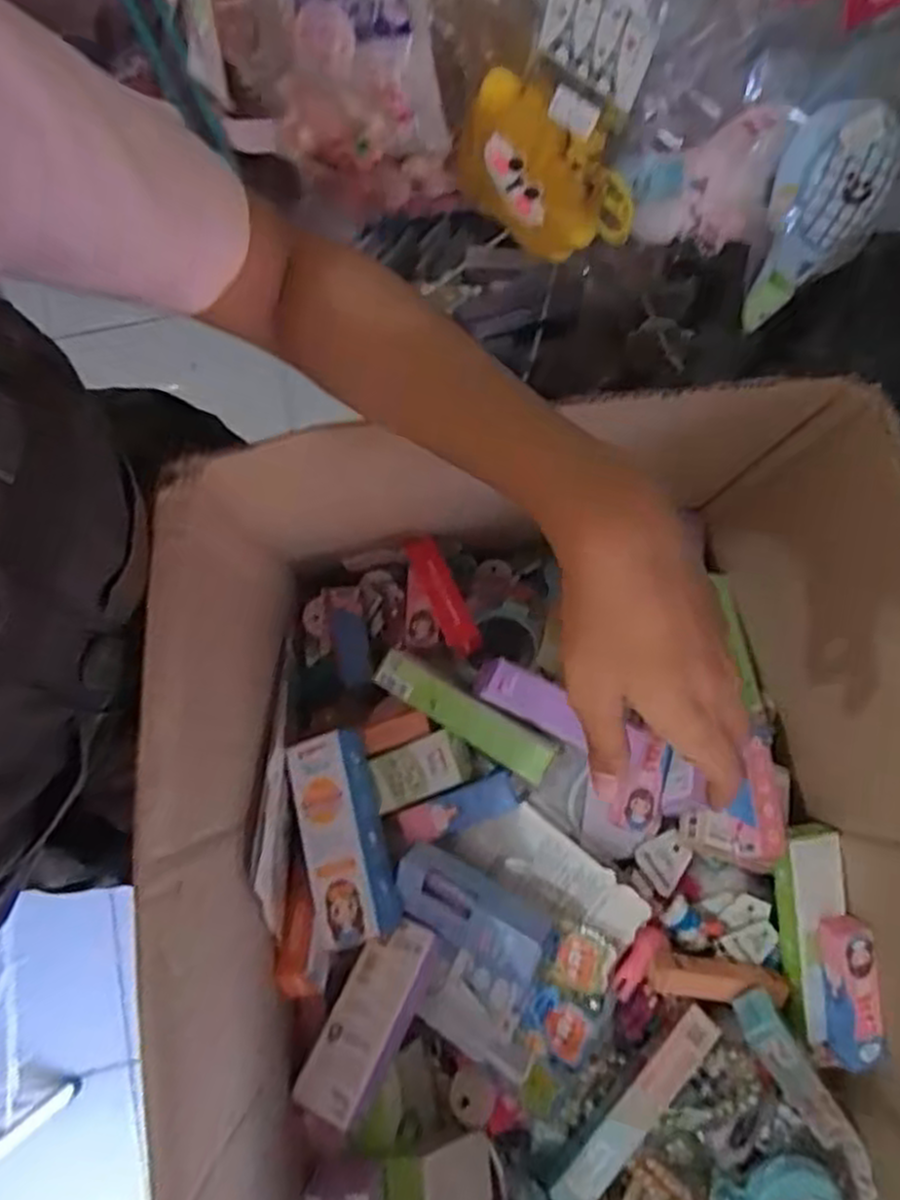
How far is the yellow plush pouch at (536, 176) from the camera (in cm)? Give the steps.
Endpoints: (527, 80), (527, 253)
Actual span ≈ 8.1 cm
Span in pixels = 253 - 80 = 173 px
Focal length ≈ 780 px
Distance from the camera = focal length × actual span / span in pixels = 780 × 8.1 / 173 = 36.5 cm
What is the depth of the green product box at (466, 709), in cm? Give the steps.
Endpoints: (382, 664), (548, 768)
Actual span ≈ 12.6 cm
Span in pixels = √((548 - 382)² + (768 - 664)²) = 196 px
Distance from the camera = focal length × actual span / span in pixels = 780 × 12.6 / 196 = 50.1 cm
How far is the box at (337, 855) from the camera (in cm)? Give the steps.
Endpoints: (319, 734), (365, 941)
Actual span ≈ 13.2 cm
Span in pixels = √((365 - 319)² + (941 - 734)²) = 212 px
Distance from the camera = focal length × actual span / span in pixels = 780 × 13.2 / 212 = 48.6 cm
